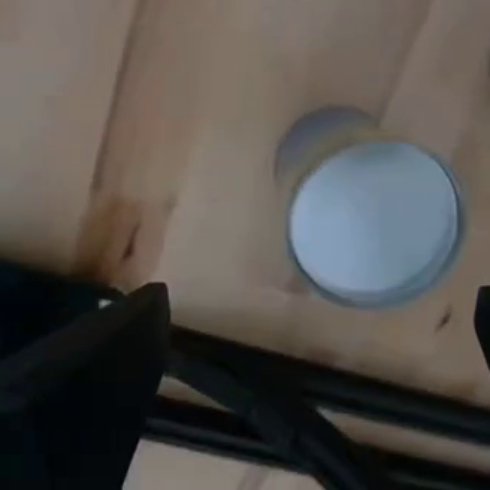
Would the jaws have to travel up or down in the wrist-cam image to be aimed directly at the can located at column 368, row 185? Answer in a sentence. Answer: To point straight at the can located at column 368, row 185, the robot's hand shifts in its camera picture up.
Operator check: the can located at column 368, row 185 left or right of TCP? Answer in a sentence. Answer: The side of the gripper that the can located at column 368, row 185 is on is the right.
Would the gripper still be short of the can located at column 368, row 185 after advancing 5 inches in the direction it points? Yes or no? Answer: no
